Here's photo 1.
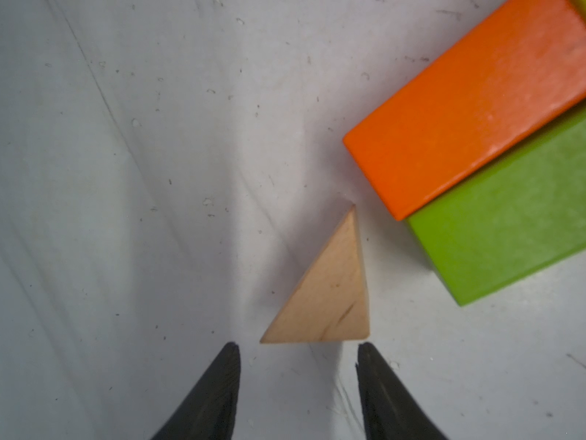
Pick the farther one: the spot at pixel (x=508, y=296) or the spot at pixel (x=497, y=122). spot at pixel (x=508, y=296)
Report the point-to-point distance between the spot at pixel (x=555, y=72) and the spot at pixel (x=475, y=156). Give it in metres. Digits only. 0.024
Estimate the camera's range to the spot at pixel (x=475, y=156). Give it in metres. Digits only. 0.065
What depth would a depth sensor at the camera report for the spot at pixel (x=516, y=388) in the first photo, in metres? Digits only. 0.097
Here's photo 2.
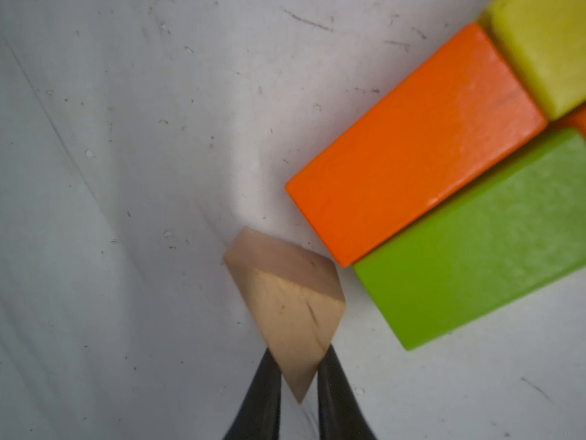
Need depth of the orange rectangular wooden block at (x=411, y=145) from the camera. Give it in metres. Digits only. 0.062
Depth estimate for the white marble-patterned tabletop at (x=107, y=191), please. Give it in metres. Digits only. 0.126
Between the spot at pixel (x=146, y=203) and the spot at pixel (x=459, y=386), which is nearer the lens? spot at pixel (x=459, y=386)
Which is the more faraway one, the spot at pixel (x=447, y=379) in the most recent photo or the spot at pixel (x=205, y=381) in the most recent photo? spot at pixel (x=205, y=381) in the most recent photo
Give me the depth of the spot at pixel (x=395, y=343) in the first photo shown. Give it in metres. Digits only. 0.108
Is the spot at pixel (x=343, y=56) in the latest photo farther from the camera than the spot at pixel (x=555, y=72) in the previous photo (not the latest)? Yes.
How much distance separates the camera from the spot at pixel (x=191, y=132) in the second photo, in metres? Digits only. 0.109
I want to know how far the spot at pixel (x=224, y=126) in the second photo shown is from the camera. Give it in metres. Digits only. 0.105
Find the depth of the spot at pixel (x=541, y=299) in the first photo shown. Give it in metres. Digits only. 0.090
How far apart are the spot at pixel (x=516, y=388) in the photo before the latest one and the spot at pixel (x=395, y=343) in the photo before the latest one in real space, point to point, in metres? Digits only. 0.047
